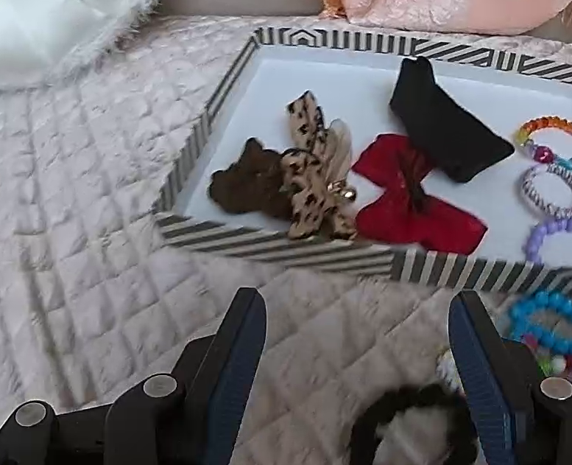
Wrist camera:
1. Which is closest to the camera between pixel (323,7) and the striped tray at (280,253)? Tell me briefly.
The striped tray at (280,253), I think.
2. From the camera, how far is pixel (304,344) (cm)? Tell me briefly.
Somewhere near 24.6 cm.
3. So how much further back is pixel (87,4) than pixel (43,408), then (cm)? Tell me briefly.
Just about 31.3 cm.
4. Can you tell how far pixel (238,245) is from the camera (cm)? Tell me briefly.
Roughly 27.1 cm.
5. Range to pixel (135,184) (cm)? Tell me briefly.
About 34.0 cm from the camera.
